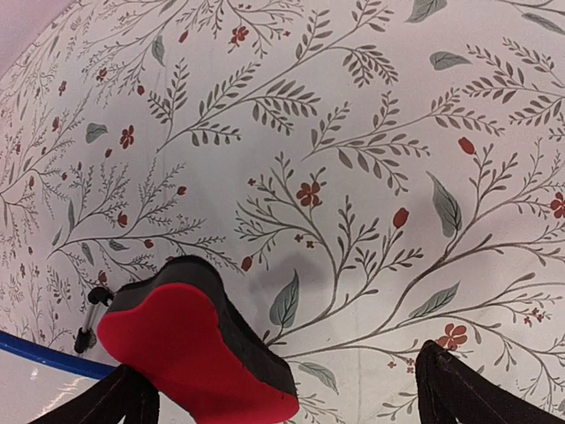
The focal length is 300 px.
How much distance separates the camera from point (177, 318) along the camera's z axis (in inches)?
2.82

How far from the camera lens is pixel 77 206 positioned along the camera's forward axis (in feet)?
0.704

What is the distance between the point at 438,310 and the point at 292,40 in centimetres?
16.8

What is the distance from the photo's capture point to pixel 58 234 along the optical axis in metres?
0.225

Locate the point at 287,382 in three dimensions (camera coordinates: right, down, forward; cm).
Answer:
(0.1, 6.4, 9.9)

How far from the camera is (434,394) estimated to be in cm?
7.6

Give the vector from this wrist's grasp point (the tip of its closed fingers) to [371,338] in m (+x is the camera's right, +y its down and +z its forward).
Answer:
(0.043, 0.013, 0.047)

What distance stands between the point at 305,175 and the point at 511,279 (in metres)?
0.121

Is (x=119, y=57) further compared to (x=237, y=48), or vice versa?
(x=119, y=57)

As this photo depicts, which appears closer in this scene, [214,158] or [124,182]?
[214,158]

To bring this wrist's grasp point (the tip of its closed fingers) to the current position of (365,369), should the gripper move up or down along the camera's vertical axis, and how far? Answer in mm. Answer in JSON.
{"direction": "down", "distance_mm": 32}

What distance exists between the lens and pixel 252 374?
8.2 cm

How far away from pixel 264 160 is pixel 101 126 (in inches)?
5.91

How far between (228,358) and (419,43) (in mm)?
170

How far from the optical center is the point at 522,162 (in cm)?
11.8

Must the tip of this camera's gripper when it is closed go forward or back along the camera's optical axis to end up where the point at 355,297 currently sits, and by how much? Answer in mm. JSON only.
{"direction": "forward", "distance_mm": 51}

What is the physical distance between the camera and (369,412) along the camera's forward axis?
0.452ft

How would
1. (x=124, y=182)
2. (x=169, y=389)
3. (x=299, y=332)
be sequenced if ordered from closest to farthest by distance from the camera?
(x=169, y=389) → (x=299, y=332) → (x=124, y=182)

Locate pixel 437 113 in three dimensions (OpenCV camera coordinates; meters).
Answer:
(0.077, -0.049, 0.133)

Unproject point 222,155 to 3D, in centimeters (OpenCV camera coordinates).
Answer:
(-3.5, -3.1, 16.9)

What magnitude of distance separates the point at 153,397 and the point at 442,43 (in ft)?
0.690

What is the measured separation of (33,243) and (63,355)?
251mm

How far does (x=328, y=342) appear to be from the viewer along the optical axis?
14.7cm

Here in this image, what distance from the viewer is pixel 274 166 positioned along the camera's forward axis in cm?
15.9

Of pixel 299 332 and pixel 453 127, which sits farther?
pixel 299 332

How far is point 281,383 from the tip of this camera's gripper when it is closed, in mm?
10

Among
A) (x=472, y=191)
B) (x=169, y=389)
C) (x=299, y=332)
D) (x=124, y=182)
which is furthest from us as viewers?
(x=124, y=182)
